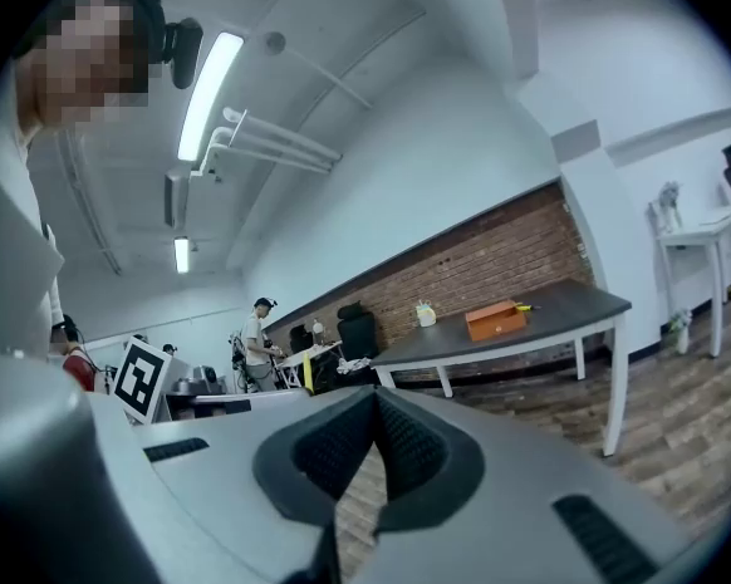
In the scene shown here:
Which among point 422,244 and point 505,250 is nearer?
point 505,250

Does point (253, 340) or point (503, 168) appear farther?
point (253, 340)

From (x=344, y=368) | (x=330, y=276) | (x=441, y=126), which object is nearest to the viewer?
(x=441, y=126)

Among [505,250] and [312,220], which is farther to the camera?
[312,220]

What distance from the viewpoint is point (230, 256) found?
3722mm

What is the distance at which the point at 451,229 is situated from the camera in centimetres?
148.7

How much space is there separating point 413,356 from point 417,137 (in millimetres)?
1779

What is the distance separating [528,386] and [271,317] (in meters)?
4.05

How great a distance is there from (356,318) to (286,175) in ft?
7.02

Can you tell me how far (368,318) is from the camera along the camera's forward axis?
201.9 cm

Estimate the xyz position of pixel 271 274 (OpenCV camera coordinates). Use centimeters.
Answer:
(-173.2, -32.8, 332.7)

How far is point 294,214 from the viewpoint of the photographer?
8.589ft

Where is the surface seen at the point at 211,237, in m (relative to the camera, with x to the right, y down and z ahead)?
(-2.862, -1.009, 2.938)

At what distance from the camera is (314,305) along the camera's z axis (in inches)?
111.74

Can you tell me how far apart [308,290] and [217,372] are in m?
2.93

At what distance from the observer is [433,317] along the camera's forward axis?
1.37 metres

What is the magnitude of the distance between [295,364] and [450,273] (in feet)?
6.45

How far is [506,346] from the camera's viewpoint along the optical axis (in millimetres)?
586

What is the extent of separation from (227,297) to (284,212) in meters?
2.70

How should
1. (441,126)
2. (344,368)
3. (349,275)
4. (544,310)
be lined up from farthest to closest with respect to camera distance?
(349,275)
(344,368)
(441,126)
(544,310)

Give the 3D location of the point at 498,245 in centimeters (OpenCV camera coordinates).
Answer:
(103.1, -36.8, 127.8)

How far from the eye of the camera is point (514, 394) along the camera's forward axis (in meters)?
1.11

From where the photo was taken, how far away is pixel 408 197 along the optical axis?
1553 mm
